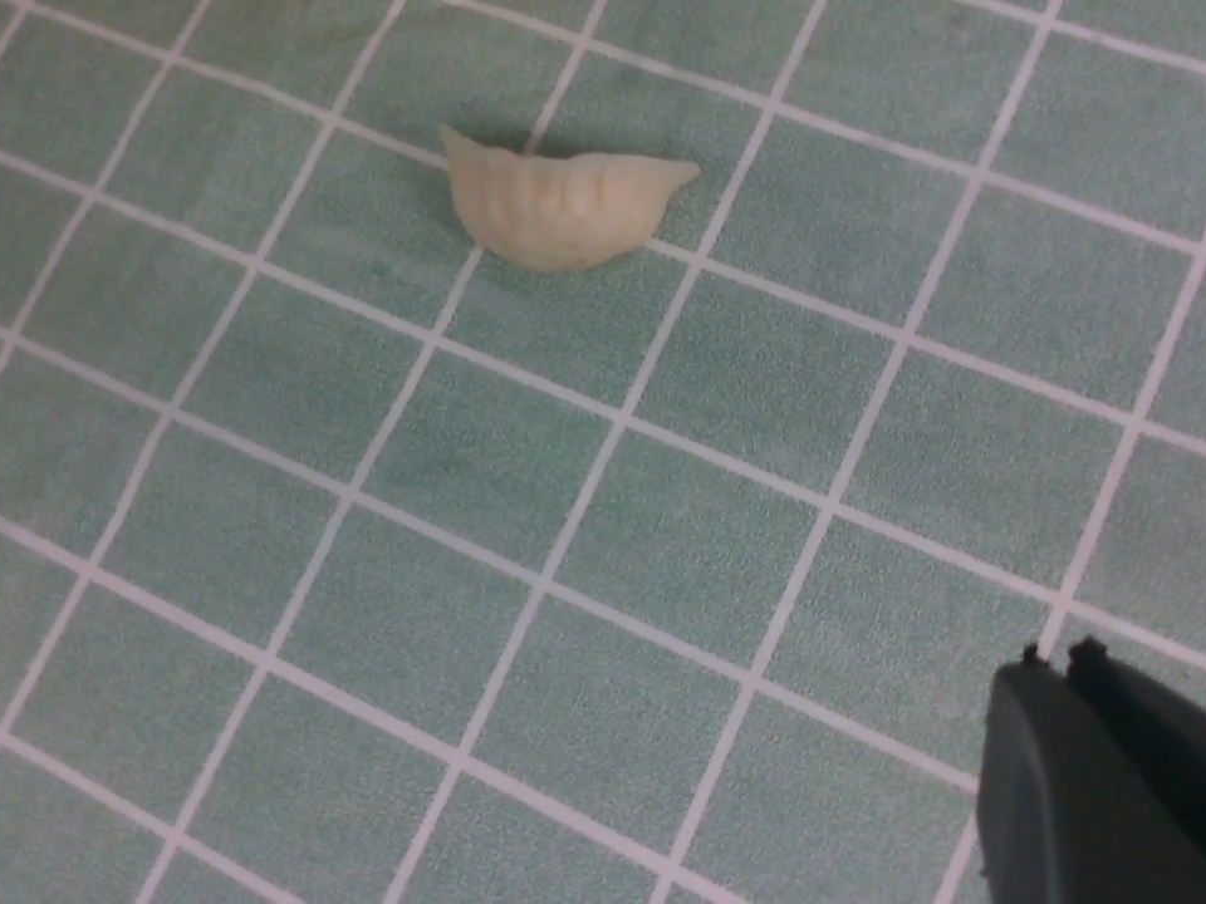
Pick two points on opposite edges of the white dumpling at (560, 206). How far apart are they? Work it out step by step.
Actual span: about 2.5 cm
Opposite edges: (551, 271), (568, 158)
Apparent span = sqrt((568 - 551)^2 + (271 - 158)^2) = 114 px
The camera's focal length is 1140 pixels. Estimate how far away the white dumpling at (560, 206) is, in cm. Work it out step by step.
Distance = focal length * actual span / apparent span = 1140 * 2.5 / 114 = 25.0 cm
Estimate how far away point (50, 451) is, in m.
0.26
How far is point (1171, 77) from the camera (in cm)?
24.0
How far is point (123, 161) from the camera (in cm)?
27.8
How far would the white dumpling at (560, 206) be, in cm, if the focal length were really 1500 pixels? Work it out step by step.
Distance = focal length * actual span / apparent span = 1500 * 2.5 / 114 = 32.9 cm
